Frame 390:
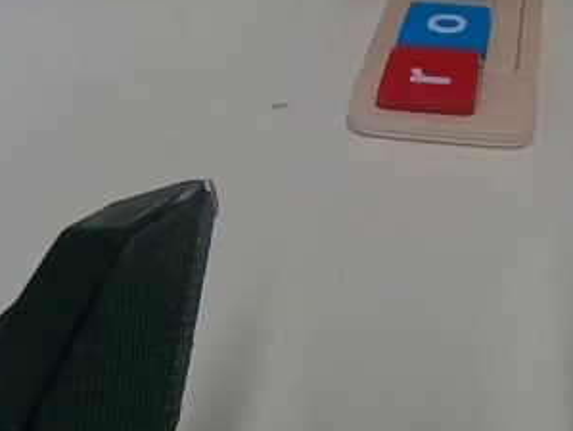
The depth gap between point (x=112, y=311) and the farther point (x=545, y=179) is 6 inches.
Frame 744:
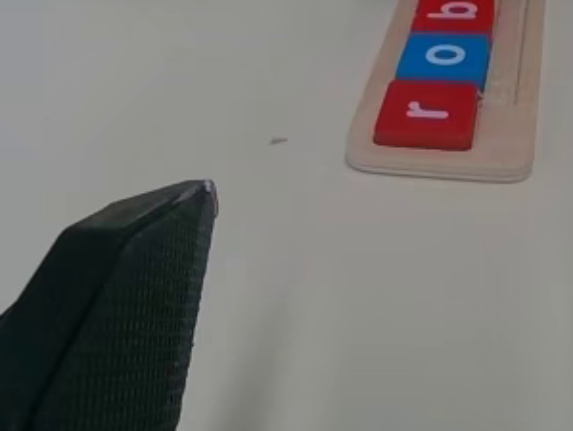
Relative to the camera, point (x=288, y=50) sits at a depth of 12 inches.
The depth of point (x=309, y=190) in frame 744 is 10 inches.
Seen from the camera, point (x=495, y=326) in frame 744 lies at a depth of 8 inches.
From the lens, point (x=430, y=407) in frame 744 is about 7 inches away.
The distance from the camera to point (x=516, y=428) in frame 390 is 7 inches.
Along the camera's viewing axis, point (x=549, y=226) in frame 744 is 9 inches out.
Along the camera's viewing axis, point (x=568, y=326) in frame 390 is 7 inches out.
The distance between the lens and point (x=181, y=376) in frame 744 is 4 inches.
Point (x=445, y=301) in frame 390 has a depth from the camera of 8 inches.
